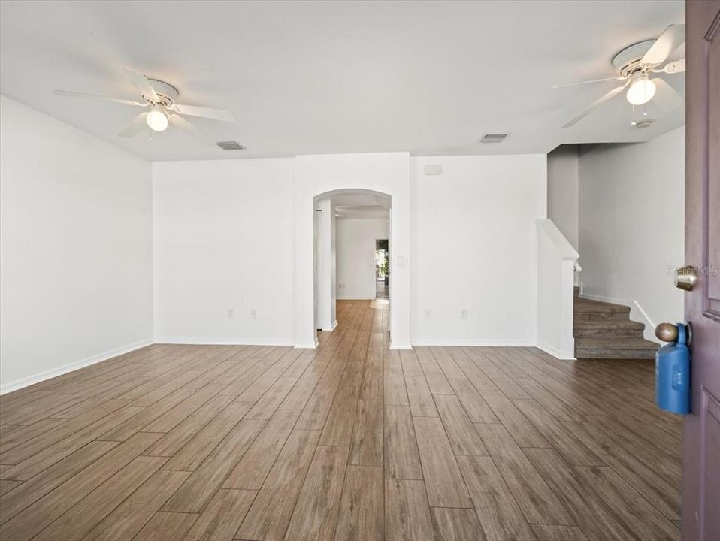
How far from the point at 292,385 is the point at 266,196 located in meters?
2.96

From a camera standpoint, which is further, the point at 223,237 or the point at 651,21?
the point at 223,237

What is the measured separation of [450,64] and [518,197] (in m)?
2.85

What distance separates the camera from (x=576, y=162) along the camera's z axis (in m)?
5.87

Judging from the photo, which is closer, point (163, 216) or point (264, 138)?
point (264, 138)

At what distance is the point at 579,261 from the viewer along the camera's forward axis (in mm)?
5910

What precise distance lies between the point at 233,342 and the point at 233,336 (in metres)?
0.09

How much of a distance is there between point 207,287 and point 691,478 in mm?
5352

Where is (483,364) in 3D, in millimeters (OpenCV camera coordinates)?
(1498, 1133, 4031)

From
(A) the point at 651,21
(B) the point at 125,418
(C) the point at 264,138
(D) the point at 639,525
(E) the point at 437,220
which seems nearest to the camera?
(D) the point at 639,525

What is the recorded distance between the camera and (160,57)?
8.25 ft

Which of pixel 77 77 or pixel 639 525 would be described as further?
pixel 77 77

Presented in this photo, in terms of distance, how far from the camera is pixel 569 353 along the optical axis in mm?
4203

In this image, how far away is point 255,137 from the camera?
4.14 m

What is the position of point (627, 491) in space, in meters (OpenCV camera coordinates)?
(1.42, 1.17, 1.77)

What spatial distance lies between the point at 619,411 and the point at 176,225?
5835mm

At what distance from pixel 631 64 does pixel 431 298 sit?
332 centimetres

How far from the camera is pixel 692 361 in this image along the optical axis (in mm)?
893

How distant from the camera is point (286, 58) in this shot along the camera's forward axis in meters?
2.54

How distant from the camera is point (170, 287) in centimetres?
517

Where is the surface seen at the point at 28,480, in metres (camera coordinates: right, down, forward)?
(-1.88, 1.19, 1.88)

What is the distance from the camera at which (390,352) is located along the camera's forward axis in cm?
455

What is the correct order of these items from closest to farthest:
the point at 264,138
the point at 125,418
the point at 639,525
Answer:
1. the point at 639,525
2. the point at 125,418
3. the point at 264,138
